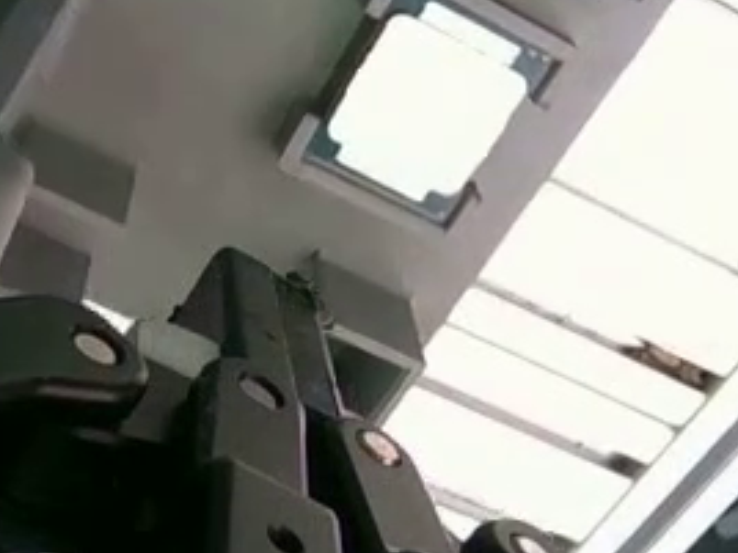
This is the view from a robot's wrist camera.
Query: What's the 3D distance the spot at pixel (53,535) to the spot at pixel (224,463) (mm)?
Result: 21 mm
Query: Looking at this photo, what's the depth of the spot at pixel (224,463) (mm)?
Result: 98 mm
Query: Say which is more distant from the camera: the spot at pixel (53,535) or the spot at pixel (298,312).
Result: the spot at pixel (298,312)
Query: Tell me the distance between the spot at pixel (221,389) and the spot at pixel (28,6). Measure in mm.
Result: 166 mm
